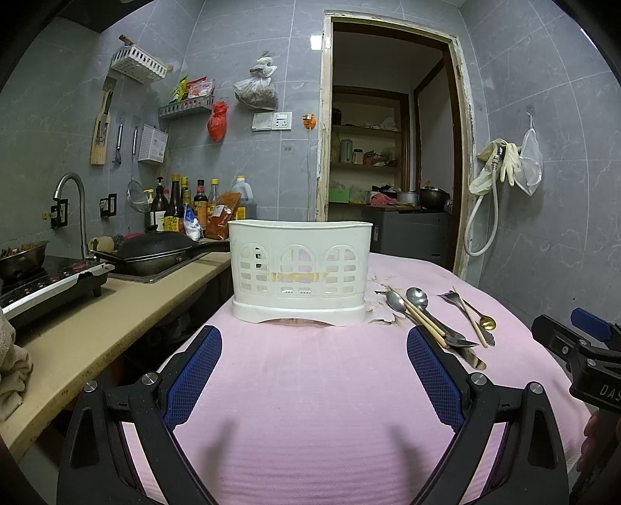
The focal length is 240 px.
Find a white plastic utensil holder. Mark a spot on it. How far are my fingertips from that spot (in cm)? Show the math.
Where the fingertips would meet: pixel (311, 324), depth: about 13.1 cm
White plastic utensil holder: pixel (299, 272), depth: about 28.1 cm
Forward = object depth - fingertip depth = 28.1 - 13.1 = 15.0 cm
Right of the fingertips: about -1.4 cm
Down from the fingertips: about -2.3 cm
Distance = sqrt(forward^2 + right^2 + down^2) = sqrt(15.0^2 + (-1.4)^2 + (-2.3)^2) = 15.2 cm
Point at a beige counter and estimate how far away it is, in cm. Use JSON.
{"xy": [115, 310], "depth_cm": 26.9}
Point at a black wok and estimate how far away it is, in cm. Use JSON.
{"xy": [154, 253], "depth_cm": 50.8}
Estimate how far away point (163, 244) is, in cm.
54.5
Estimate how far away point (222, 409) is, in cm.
15.1
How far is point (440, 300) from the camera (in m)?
0.375
